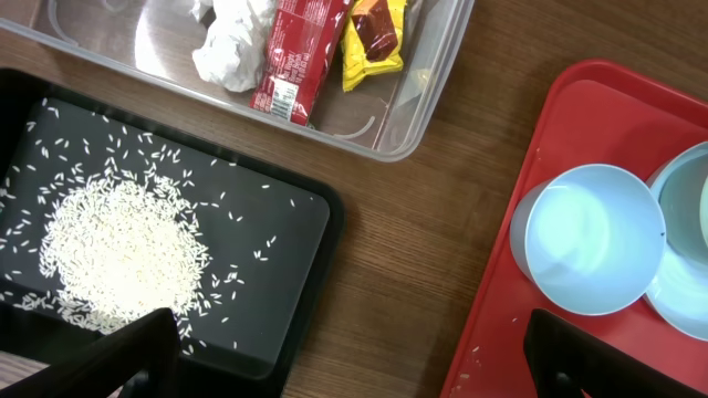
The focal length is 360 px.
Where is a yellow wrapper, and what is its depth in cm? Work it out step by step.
Position in the image: (360, 66)
Opposite edges: (342, 45), (401, 45)
Span in the image = 401 - 342 = 59 px
Real span ~ 4.5 cm
Distance from the camera = focal length * real span / span in the image = 360 * 4.5 / 59 = 27.5 cm
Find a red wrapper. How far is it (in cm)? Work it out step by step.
Position in the image: (311, 20)
Opposite edges: (268, 43), (329, 64)
Span in the image = sqrt((329 - 268)**2 + (64 - 43)**2) = 65 px
Real span ~ 4.5 cm
Distance from the camera = focal length * real span / span in the image = 360 * 4.5 / 65 = 24.9 cm
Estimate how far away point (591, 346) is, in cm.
7.1
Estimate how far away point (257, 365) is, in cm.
29.8
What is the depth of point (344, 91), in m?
0.300
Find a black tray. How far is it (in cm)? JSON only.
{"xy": [219, 374], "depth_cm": 29.2}
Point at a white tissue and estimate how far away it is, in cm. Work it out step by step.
Position in the image: (229, 60)
Opposite edges: (206, 35), (265, 48)
Span in the image = sqrt((265 - 206)**2 + (48 - 35)**2) = 60 px
Real span ~ 4.0 cm
Distance from the camera = focal length * real span / span in the image = 360 * 4.0 / 60 = 24.0 cm
